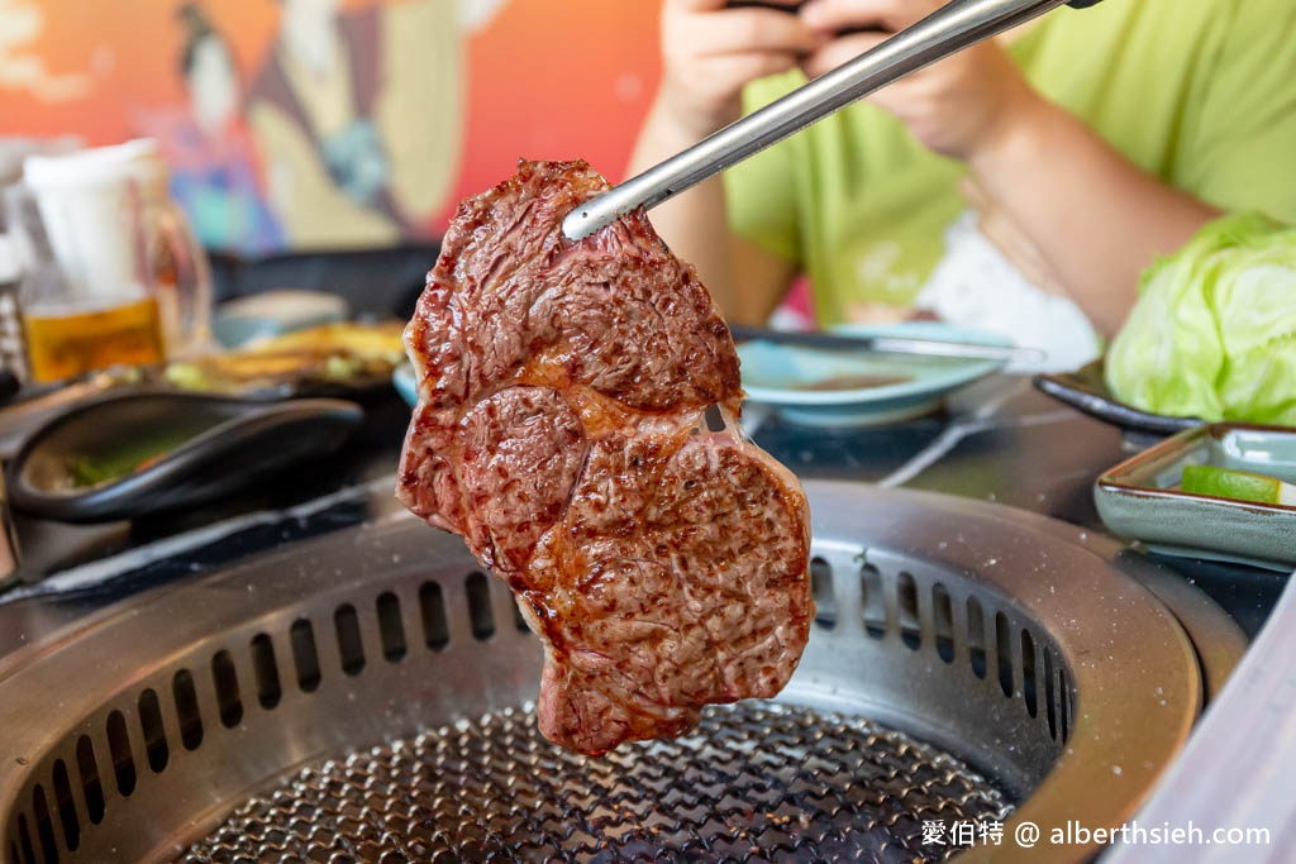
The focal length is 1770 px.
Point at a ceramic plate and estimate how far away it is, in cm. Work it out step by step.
Pixel: (859, 376)
Opposite edges: (743, 386), (1003, 366)
Size in pixels = sqrt((1003 - 743)^2 + (386 - 366)^2) = 261 px
Physical size: about 15.3 cm
Distance from the camera = focal length * physical size / size in pixels = 1770 * 15.3 / 261 = 103.8 cm
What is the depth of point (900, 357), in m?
1.09
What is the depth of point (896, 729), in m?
0.86
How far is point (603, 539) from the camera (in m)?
0.75
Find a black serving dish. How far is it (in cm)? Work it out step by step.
Pixel: (1104, 402)
Opposite edges: (1037, 375), (1199, 425)
Size in pixels = sqrt((1199 - 1037)^2 + (425 - 375)^2) = 170 px
Physical size: about 9.3 cm
Distance from the camera = focal length * physical size / size in pixels = 1770 * 9.3 / 170 = 96.8 cm
